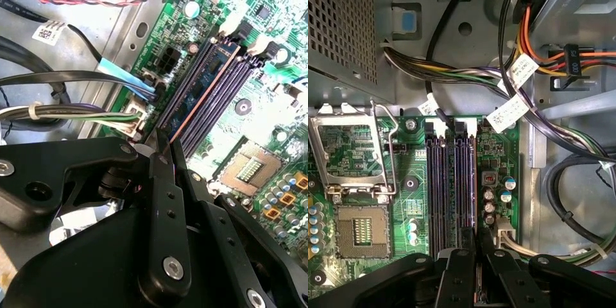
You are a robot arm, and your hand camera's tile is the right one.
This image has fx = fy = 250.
> Edge to edge, how wide is the empty processor socket at (362,231) in cm? Tell me briefly.
The empty processor socket at (362,231) measures 3.8 cm across.
> How much distance separates the camera from the empty processor socket at (362,231) in cm? Answer in a sentence.
Relative to the camera, the empty processor socket at (362,231) sits at a depth of 19.2 cm.
